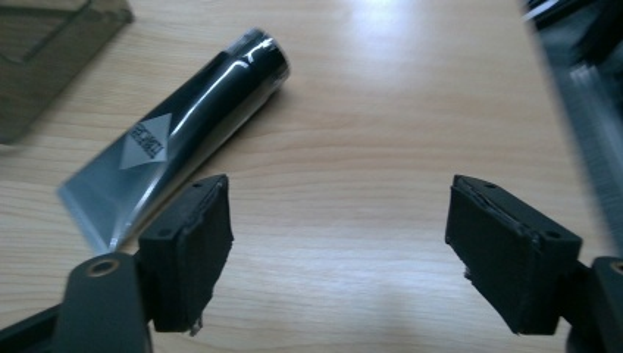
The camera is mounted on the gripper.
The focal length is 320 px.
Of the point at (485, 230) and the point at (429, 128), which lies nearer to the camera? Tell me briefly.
the point at (485, 230)

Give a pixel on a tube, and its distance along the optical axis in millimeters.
(177, 133), 169 millimetres

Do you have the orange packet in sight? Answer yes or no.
No

